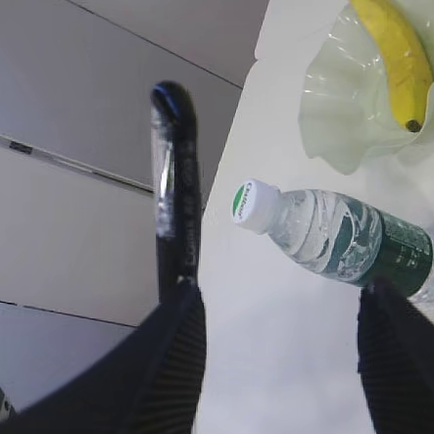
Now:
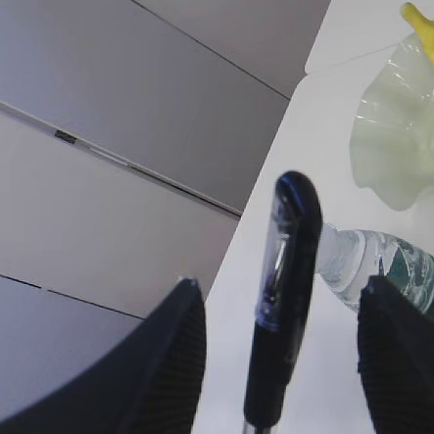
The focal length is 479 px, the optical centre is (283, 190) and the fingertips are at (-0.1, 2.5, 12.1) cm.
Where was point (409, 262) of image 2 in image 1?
[354, 216]
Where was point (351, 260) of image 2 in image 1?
[300, 221]
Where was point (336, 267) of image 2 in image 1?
[286, 229]
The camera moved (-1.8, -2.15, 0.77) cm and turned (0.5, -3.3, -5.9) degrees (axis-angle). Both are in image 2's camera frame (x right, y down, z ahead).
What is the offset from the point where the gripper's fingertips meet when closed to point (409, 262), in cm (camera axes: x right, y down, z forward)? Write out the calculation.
In image 1: (354, 216)
Lens distortion: small
Without the rotation = (354, 216) rotated by (-0.5, 3.3, 5.9) degrees = (379, 229)
Shift in y = 229 - 262 = -33 px
Pixels from centre = 229 - 190 = 39 px
Depth = (focal length · move down - pixels from centre · move ahead) / shift = (479 · (-2.15) - 39 · 0.77) / (-33) = (-1029.85 - 30.03) / (-33) = -1059.88 / (-33) = 32.1 cm
Right of the camera = (x - centre x) · depth / focal length = (409 - 283) · 32.1 / 479 = 8.4 cm
Down from the camera = (y - centre y) · depth / focal length = (262 - 190) · 32.1 / 479 = 4.8 cm
Offset = (right, down, depth) - fingertips = (8.4, 4.8, 32.1) - (-0.1, 2.5, 12.1) = (8.5, 2.3, 20.0) cm
Between the fingers? no
